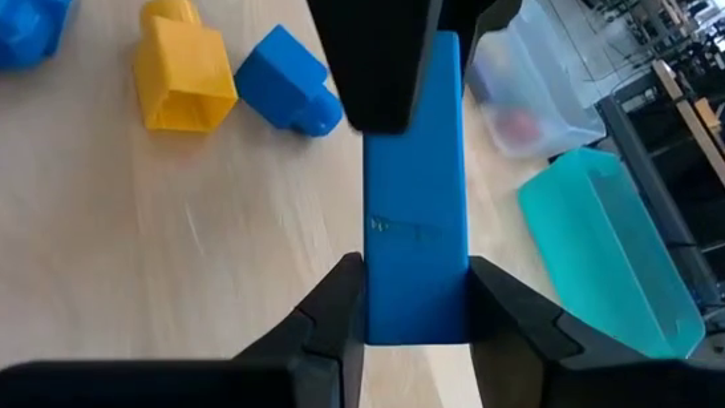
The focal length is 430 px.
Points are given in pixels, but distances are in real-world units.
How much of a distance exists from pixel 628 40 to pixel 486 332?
5.12 metres

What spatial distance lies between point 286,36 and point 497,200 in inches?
9.07

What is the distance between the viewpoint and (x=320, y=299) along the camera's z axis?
80 millimetres

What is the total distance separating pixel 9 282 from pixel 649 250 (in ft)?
1.58

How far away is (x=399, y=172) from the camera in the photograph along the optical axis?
0.325ft

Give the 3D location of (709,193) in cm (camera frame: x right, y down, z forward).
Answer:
(183.2, -5.5, 221.5)

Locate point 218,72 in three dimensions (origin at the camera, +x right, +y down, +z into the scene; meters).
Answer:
(-0.063, -0.058, 0.190)

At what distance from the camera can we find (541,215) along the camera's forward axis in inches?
14.96

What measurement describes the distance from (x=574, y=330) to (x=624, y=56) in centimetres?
511.1

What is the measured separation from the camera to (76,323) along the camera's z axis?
0.481 ft

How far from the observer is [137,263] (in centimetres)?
16.7

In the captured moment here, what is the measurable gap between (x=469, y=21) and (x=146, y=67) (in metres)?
0.14

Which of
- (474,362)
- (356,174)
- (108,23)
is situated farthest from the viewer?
(356,174)

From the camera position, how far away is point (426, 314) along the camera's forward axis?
9.5cm

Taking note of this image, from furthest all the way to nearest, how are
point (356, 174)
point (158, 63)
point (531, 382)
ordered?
point (356, 174) > point (158, 63) > point (531, 382)

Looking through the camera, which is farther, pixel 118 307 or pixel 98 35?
pixel 98 35

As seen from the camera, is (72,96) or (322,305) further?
(72,96)

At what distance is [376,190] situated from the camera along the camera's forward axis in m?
0.10

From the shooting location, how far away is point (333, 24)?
73mm

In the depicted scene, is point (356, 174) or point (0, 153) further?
point (356, 174)

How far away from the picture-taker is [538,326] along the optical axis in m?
0.07

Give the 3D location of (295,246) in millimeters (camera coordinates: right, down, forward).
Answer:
(-33, 21, 217)

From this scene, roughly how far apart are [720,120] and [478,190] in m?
2.77
